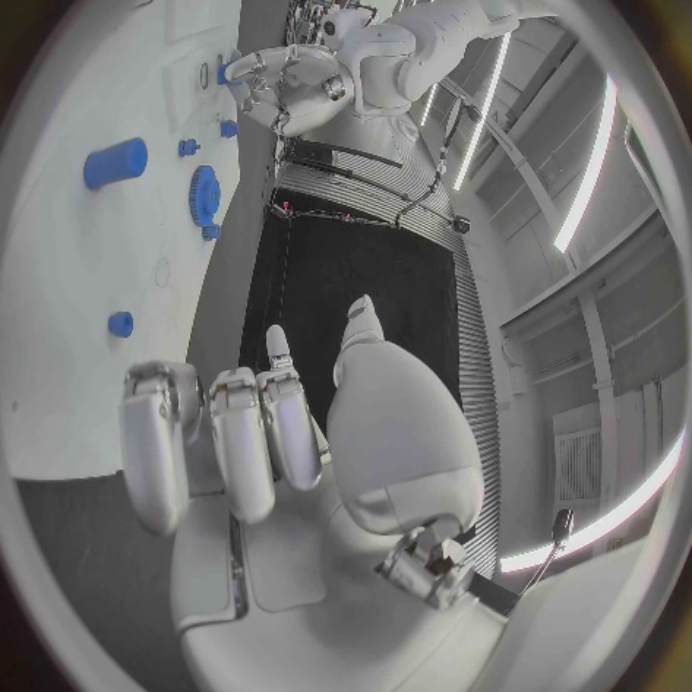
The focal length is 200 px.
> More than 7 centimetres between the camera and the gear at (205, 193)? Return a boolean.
True
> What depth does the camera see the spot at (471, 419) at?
About 107.1 centimetres.
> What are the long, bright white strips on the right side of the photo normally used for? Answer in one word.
Lighting
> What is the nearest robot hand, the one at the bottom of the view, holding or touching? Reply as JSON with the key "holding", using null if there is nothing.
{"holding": null}
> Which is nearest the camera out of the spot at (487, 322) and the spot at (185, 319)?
The spot at (185, 319).
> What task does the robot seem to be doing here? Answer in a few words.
Handling blue parts on a table
